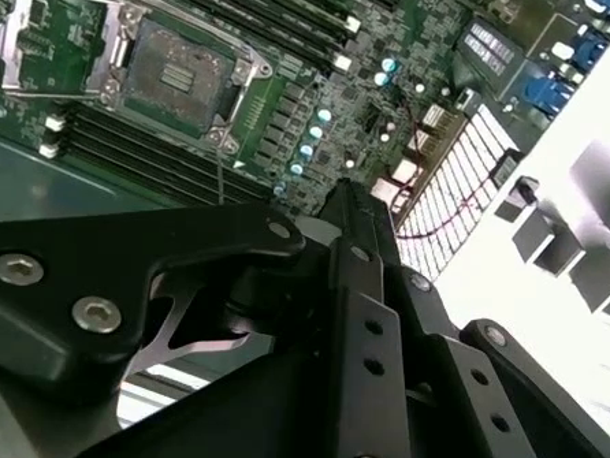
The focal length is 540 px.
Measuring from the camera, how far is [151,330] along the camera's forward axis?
0.097m

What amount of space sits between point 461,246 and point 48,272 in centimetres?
17.4

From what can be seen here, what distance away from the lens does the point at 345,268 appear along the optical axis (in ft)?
0.373

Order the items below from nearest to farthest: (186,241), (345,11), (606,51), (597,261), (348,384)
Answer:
(348,384) → (186,241) → (606,51) → (345,11) → (597,261)

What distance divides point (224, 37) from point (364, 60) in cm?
8.5

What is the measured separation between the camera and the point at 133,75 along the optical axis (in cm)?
34.0

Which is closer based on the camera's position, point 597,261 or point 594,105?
point 594,105

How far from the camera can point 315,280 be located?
114 mm

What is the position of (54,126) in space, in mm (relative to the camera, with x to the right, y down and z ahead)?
(-157, -64, 344)

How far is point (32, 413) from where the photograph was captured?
2.73 inches

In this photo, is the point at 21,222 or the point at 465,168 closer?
the point at 21,222

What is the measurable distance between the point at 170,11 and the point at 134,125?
7.7 cm

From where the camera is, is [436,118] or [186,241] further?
[436,118]

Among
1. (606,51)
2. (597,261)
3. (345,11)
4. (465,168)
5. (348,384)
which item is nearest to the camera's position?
(348,384)

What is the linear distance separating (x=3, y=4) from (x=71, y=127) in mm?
79

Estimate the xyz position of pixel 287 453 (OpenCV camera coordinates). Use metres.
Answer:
(-0.002, 0.030, 0.072)

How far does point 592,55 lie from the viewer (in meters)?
0.210

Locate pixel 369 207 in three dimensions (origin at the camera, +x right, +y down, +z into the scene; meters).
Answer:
(0.019, -0.006, 0.156)

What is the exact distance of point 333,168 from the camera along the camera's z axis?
1.207ft

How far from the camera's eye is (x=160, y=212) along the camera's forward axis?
10.3 cm

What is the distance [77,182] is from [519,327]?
36.1 centimetres

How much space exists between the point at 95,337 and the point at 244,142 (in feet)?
0.981

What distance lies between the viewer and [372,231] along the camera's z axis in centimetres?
14.4
